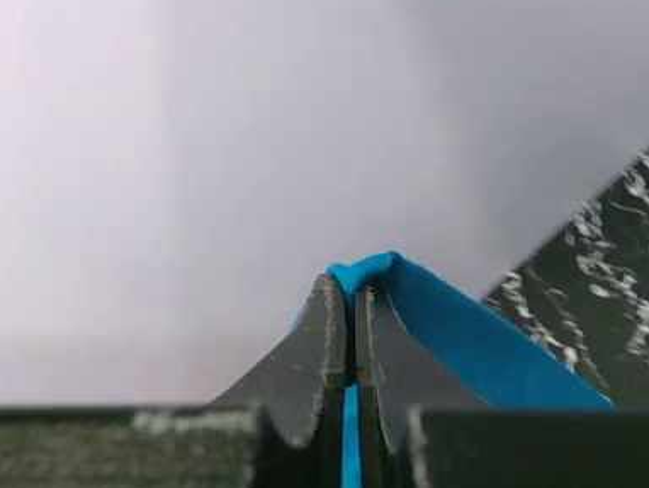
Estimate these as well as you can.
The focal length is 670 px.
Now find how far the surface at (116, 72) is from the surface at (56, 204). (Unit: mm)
190 mm
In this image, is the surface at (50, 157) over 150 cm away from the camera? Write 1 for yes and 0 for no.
0
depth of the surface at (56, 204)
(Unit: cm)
81.8 cm
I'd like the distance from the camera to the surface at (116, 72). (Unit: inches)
28.8 in
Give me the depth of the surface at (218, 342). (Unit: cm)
97.5 cm
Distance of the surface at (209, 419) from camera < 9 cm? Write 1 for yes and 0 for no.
1
